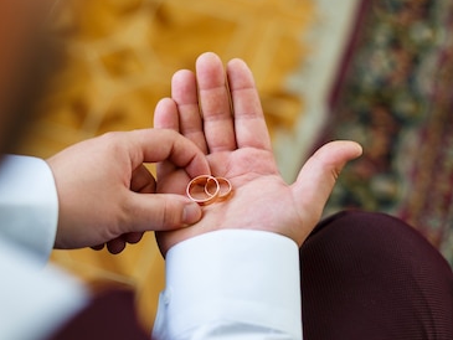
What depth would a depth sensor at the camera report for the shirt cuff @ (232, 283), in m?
about 0.897 m
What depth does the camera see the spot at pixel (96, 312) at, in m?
about 0.737 m
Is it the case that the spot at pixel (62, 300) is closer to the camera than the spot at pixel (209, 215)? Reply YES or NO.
YES
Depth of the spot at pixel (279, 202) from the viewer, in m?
about 0.969 m
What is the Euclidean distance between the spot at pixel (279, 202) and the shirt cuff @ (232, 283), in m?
about 0.098 m
